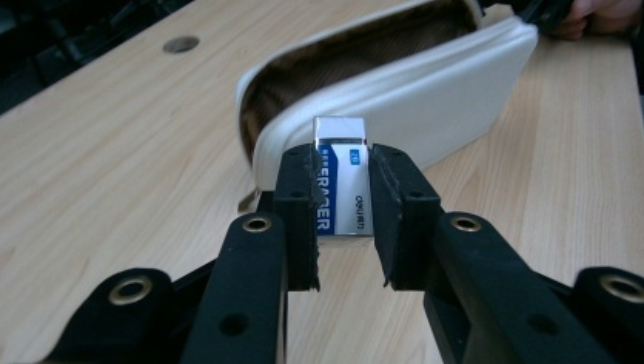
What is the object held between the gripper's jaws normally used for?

It is used for rubbing out pencil marks.

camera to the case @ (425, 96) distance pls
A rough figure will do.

The distance from the camera to the case @ (425, 96) is 0.20 meters.

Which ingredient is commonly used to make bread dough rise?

Yeast

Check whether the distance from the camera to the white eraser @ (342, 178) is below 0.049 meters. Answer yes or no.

no

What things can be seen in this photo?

There is a black gripper, an eraser, an open white pouch, a wooden table and part of a person's hand.

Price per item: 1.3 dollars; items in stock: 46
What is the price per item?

The price per item is 1.3 dollars.

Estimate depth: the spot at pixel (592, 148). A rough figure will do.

In camera coordinates, the spot at pixel (592, 148) has a depth of 0.28 meters.

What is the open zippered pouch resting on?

A wooden table

